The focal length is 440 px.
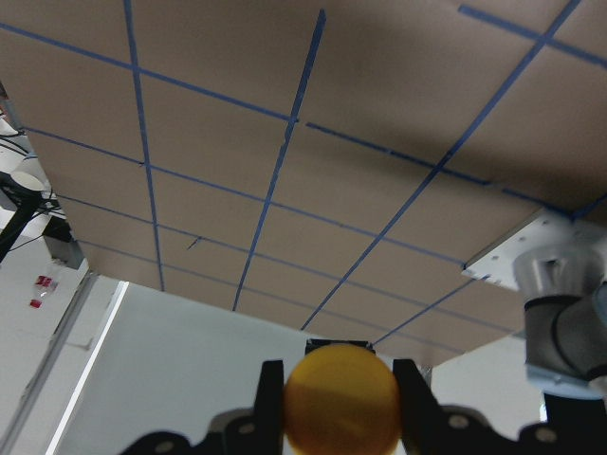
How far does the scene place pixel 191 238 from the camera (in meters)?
1.079

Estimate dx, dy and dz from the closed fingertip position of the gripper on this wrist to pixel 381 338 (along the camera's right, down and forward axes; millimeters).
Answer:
(227, 314, 1274)

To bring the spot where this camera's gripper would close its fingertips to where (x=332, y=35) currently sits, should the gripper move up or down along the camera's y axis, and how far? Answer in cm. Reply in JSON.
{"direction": "up", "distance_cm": 28.8}

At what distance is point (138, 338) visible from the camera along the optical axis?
2413mm

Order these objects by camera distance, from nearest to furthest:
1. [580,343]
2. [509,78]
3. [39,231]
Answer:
[509,78]
[580,343]
[39,231]

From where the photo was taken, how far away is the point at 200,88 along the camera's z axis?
64.7cm

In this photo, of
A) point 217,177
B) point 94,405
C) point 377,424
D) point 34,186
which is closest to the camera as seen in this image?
point 377,424

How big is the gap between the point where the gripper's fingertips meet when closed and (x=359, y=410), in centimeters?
1.6

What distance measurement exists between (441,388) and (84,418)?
6.466 ft

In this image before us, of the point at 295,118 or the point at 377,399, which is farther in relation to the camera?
the point at 295,118

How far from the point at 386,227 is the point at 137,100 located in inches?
19.69

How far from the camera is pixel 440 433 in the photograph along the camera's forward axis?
109mm

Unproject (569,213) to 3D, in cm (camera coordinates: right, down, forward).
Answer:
(42.8, -1.8, 71.8)

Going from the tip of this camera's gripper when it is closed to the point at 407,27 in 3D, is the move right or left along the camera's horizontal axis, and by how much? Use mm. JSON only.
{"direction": "right", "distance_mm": 102}

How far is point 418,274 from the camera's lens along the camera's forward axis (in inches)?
39.49

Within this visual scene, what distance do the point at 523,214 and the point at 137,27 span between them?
0.659 metres

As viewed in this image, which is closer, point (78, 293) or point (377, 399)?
point (377, 399)

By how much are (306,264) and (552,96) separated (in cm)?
67.0

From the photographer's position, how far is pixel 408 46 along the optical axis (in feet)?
1.711

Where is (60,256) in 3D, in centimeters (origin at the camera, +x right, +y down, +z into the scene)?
(-78.5, 10.0, 138.1)

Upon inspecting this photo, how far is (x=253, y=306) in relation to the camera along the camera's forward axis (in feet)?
4.626

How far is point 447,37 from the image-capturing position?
501mm

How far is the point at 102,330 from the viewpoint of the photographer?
2.387 metres

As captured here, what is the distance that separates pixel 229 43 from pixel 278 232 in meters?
0.474

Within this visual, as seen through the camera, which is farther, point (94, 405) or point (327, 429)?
point (94, 405)

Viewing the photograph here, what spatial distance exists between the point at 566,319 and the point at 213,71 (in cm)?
64.4

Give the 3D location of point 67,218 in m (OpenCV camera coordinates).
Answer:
(-0.617, -0.016, 1.121)
